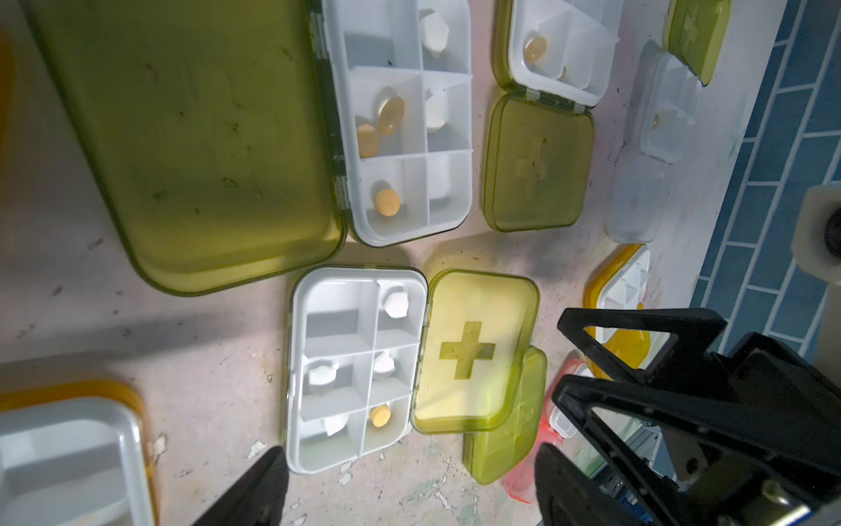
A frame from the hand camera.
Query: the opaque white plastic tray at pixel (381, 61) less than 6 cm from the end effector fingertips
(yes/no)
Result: no
